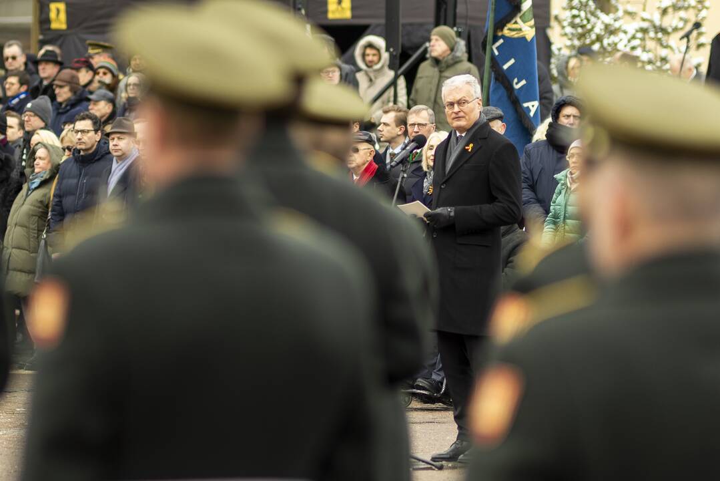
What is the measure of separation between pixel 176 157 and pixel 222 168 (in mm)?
86

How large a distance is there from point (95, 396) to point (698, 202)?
3.39 feet

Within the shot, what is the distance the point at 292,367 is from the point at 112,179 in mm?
14253

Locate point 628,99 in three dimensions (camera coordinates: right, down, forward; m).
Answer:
(0.39, -0.21, 4.01)

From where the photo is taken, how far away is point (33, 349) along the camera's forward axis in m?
23.5

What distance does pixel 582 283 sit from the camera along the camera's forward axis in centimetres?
513

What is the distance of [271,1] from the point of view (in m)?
34.2

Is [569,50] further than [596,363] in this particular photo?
Yes

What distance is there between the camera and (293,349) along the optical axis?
14.6 ft

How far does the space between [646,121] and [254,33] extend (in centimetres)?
171

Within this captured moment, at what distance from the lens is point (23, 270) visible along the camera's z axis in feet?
73.1

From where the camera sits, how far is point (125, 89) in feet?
85.4

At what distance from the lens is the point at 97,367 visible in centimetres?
425

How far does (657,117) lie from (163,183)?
100 centimetres

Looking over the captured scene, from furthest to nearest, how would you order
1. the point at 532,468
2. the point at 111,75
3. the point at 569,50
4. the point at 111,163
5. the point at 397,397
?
1. the point at 569,50
2. the point at 111,75
3. the point at 111,163
4. the point at 397,397
5. the point at 532,468

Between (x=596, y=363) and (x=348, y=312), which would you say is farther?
(x=348, y=312)

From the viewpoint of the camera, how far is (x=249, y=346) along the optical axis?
14.5 feet

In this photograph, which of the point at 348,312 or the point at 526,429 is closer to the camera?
the point at 526,429

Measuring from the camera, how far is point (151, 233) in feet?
14.6

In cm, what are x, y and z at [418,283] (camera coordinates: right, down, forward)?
(16, 12, 765)

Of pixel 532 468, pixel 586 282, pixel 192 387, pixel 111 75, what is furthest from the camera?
pixel 111 75

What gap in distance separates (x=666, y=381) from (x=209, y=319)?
3.03 ft

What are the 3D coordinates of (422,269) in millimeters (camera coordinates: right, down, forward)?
(176, 82, 7711)
